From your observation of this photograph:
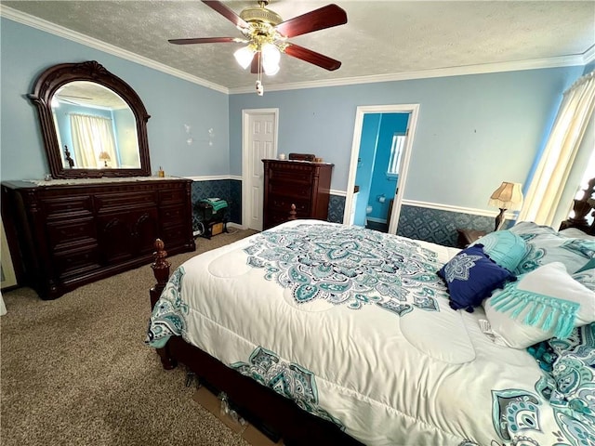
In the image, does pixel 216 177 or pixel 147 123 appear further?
pixel 216 177

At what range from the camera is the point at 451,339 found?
0.84 metres

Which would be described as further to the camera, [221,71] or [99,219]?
[221,71]

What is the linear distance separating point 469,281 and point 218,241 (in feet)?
11.4

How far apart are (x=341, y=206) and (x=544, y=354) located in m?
2.74

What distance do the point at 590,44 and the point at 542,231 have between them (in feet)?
6.10

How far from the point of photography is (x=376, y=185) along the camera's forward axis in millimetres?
5301

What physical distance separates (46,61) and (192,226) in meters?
2.24

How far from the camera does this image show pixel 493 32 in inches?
70.1

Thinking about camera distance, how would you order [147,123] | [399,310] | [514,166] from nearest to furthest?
[399,310] → [514,166] → [147,123]

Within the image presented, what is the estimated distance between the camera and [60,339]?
1666 millimetres

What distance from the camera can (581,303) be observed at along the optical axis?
2.29ft

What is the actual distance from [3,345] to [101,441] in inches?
48.3

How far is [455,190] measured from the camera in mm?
2711

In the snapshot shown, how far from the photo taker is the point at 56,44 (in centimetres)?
216

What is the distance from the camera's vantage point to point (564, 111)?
6.69 feet

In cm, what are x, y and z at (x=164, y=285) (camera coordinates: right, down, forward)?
(-84, 40, 142)

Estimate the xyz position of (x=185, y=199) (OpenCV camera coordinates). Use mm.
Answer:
(-1557, -330, 3109)

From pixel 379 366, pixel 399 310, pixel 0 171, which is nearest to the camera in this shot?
pixel 379 366

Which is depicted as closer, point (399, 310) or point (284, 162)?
point (399, 310)

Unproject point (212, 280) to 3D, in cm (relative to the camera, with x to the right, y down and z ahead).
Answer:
(-46, 31, 120)

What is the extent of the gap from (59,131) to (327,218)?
3.28m

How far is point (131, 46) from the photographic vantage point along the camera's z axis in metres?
2.45
